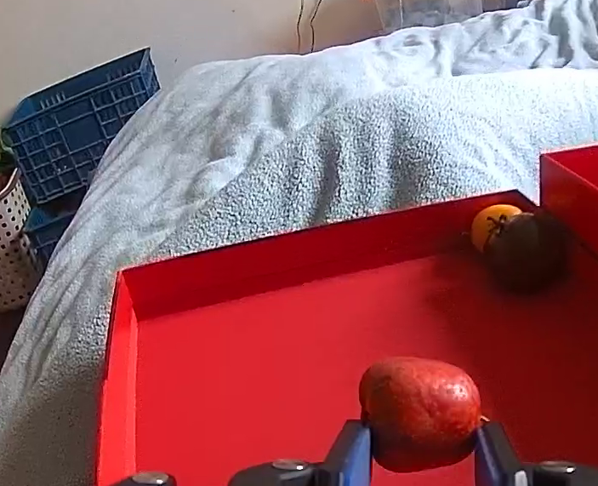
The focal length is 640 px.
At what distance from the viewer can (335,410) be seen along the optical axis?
0.274 m

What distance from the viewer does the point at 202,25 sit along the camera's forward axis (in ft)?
6.184

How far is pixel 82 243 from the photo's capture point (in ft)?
2.354

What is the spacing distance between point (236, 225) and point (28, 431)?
184 mm

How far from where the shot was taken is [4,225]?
163.0 cm

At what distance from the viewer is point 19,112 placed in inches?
70.85

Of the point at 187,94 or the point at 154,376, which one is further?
the point at 187,94

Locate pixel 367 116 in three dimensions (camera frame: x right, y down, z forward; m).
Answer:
(0.045, -0.088, 0.436)

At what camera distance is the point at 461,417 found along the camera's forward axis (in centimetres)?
14.3

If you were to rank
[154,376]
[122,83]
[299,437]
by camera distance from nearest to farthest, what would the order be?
[299,437] < [154,376] < [122,83]

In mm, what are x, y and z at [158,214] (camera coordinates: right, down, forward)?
(-156, -33, 696)

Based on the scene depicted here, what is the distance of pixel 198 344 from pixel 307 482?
229 mm

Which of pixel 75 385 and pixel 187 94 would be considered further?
pixel 187 94

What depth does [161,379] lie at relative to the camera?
0.311 m

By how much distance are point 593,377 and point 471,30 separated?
945mm

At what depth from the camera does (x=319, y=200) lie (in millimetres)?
416

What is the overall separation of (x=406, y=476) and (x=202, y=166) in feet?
1.987

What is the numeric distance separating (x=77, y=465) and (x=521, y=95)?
1.429ft

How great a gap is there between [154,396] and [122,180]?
0.585 meters

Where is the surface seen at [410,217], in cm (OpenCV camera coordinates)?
(6.4, -1.5, 36.5)

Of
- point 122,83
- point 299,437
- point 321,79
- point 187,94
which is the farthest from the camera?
point 122,83

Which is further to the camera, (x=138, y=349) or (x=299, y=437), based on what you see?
(x=138, y=349)

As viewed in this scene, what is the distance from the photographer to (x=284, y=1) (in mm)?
1886
